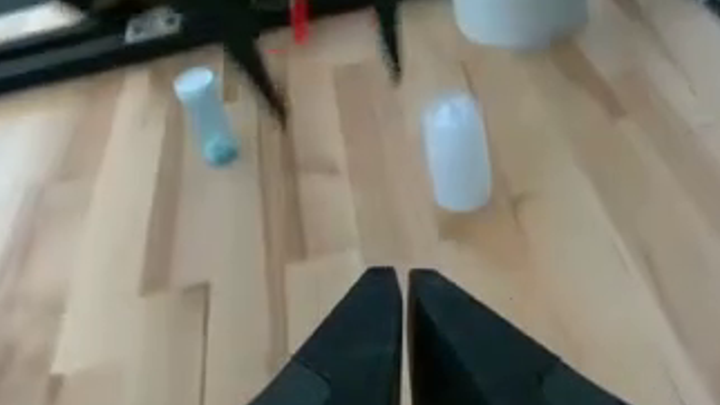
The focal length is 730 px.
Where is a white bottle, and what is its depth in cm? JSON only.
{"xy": [452, 128], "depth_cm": 37.8}
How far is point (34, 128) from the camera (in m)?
0.579
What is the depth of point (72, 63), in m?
0.628
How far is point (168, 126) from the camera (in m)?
0.541
